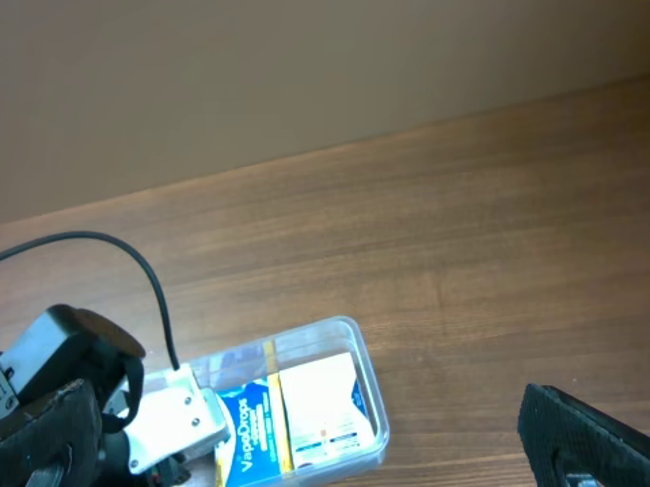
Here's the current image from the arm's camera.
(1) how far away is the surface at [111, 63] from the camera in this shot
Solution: 608 mm
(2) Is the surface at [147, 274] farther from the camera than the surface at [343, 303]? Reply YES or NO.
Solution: YES
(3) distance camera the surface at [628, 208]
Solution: 555 mm
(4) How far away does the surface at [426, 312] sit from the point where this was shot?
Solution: 528 mm
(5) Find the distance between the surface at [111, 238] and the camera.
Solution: 718 mm
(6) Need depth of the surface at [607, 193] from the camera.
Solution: 575 mm
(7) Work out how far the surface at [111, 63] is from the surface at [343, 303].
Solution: 463 mm
